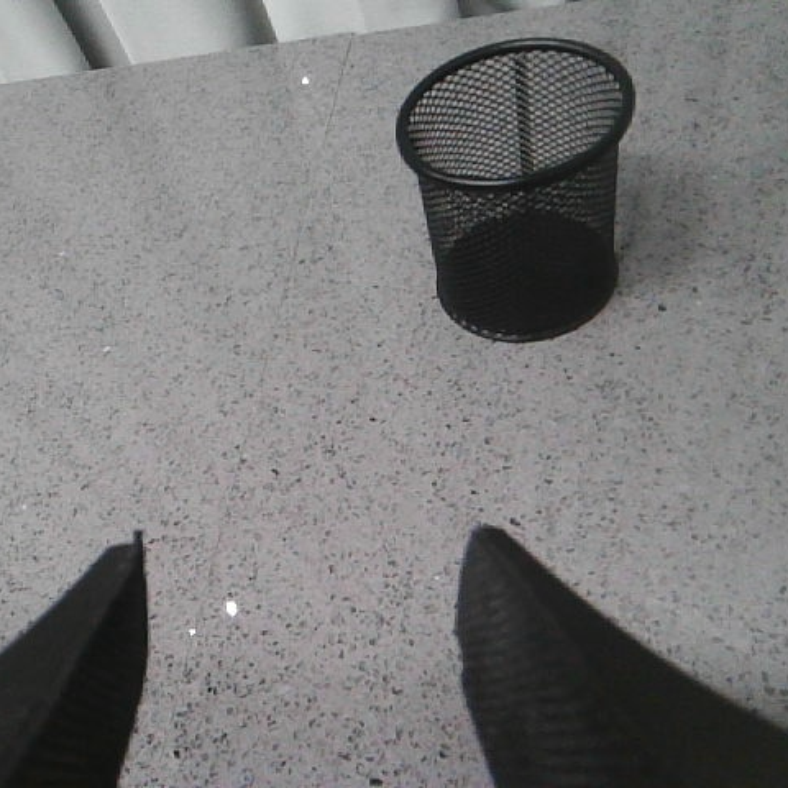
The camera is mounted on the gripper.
How long is the bucket in reality? Reply in plain English. -> The physical length of the bucket comes to roughly 125 mm.
